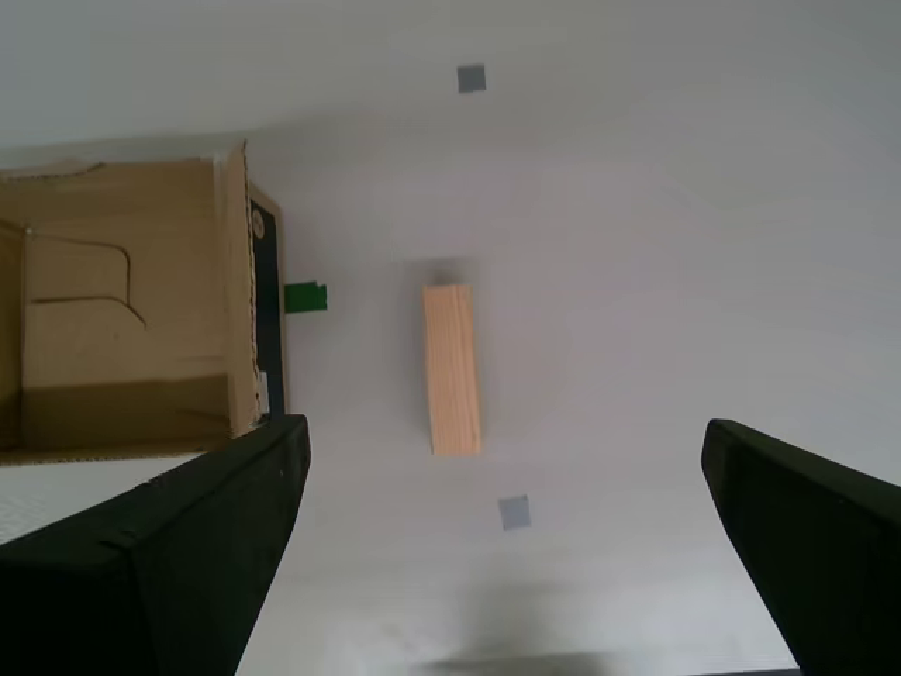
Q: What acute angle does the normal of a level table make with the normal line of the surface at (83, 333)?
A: About 1 degree
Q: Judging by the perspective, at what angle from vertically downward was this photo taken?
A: About 6 degrees
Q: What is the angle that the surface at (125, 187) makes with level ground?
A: About 90 degrees
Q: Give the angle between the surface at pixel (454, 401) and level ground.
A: About 1 degree
